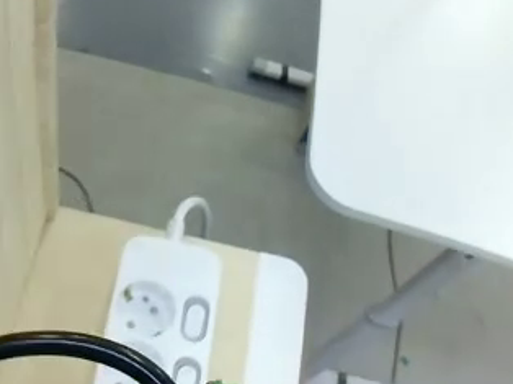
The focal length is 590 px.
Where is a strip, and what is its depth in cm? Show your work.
Location: (270, 348)
Endpoints: (247, 353), (301, 359)
Span in pixels = √((301 - 247)² + (359 - 353)²) = 54 px
Actual span ≈ 4.0 cm
Distance = focal length × actual span / span in pixels = 590 × 4.0 / 54 = 43.7 cm
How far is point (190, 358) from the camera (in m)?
0.368
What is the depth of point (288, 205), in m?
1.618
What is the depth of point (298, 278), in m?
0.449
